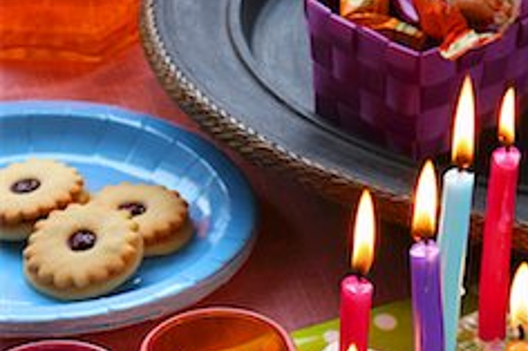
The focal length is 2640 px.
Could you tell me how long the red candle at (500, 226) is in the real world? About 0.12 meters.
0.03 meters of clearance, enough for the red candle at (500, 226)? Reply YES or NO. YES
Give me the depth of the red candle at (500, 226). Roughly 1.25 meters from the viewpoint.
